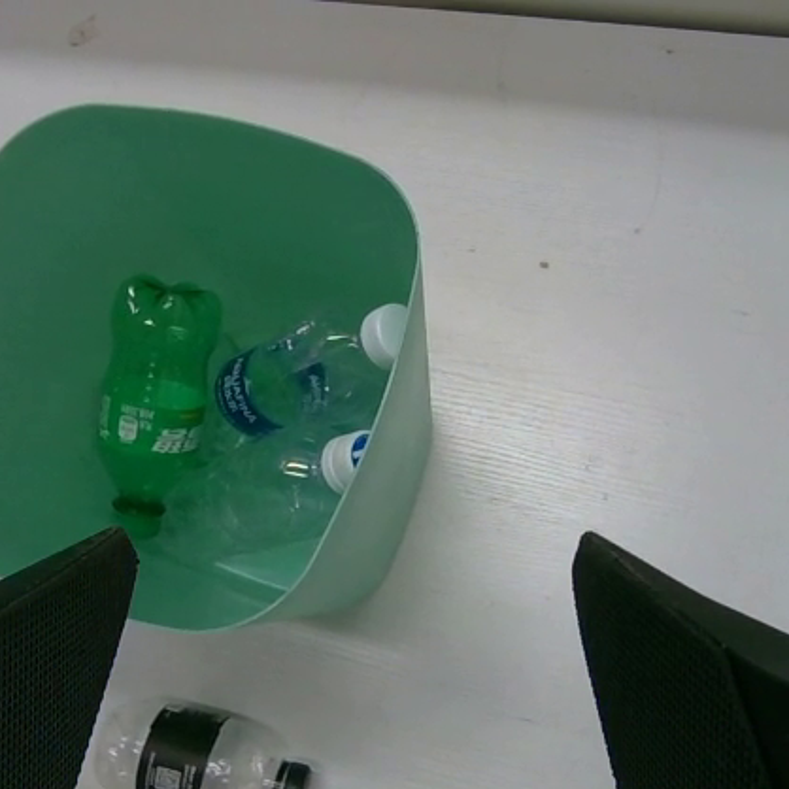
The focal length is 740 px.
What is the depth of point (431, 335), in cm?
55.5
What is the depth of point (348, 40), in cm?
61.7
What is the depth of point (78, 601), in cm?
12.5
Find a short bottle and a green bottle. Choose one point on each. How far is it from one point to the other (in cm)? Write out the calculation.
Short bottle: at (202, 763), depth ≈ 45.3 cm
Green bottle: at (165, 325), depth ≈ 41.5 cm
Offset in the image plane ≈ 26.2 cm
Depth offset = 45.3 − 41.5 = 3.8 cm
Straight-line distance = √(offset in the image plane² + depth offset²) = √(26.2² + 3.8²) = 26.5 cm
